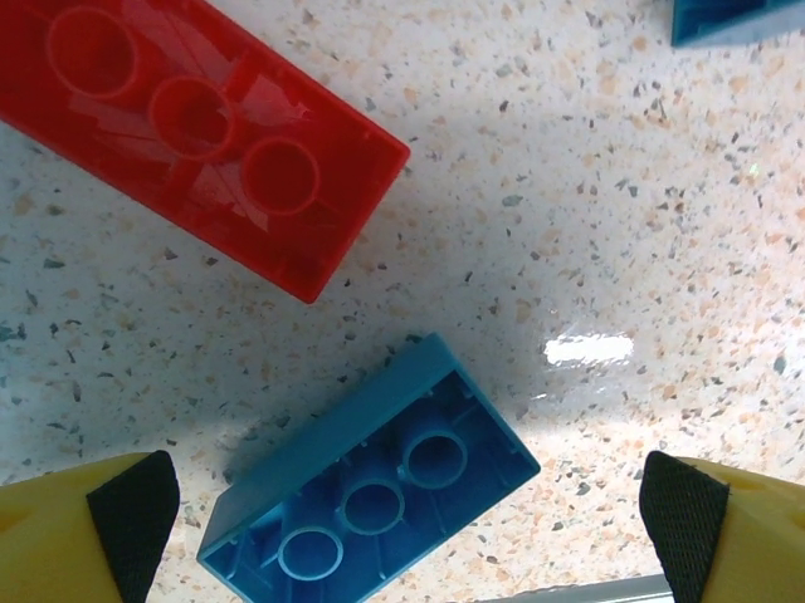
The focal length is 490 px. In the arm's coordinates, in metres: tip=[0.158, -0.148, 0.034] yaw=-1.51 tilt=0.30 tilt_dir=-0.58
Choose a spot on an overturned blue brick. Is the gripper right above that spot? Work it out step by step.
Overturned blue brick: pixel (379, 496)
Where the gripper would land: (399, 449)
Offset right in the picture ≈ -0.005 m
Offset up in the picture ≈ -0.012 m
Picture right, in the arm's axes = (cos(yaw), sin(yaw)) = (cos(-1.51), sin(-1.51)) = (0.061, -0.998)
Picture up, in the arm's axes = (-sin(yaw), cos(yaw)) = (0.998, 0.061)
Move = offset right · picture right + offset up · picture up = -0.005 · (0.061, -0.998) + (-0.012) · (0.998, 0.061) = (-0.012, 0.004) m
Target = tip + move = (0.158, -0.148) + (-0.012, 0.004) = (0.146, -0.144) m
Distance to move = √((-0.012)² + 0.004²) = 0.013 m
Lined up (within 0.02 m)? 0.013 < 0.02, so yes
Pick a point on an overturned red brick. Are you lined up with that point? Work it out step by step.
Overturned red brick: pixel (190, 119)
Where the gripper would land: (399, 449)
Offset right in the picture ≈ -0.034 m
Offset up in the picture ≈ 0.065 m
Picture right, in the arm's axes = (cos(yaw), sin(yaw)) = (cos(-1.51), sin(-1.51)) = (0.061, -0.998)
Picture up, in the arm's axes = (-sin(yaw), cos(yaw)) = (0.998, 0.061)
Move = offset right · picture right + offset up · picture up = -0.034 · (0.061, -0.998) + 0.065 · (0.998, 0.061) = (0.063, 0.038) m
Target = tip + move = (0.158, -0.148) + (0.063, 0.038) = (0.221, -0.110) m
Distance to move = √(0.063² + 0.038²) = 0.074 m
Lined up (within 0.02 m)? 0.074 ≥ 0.02, so no
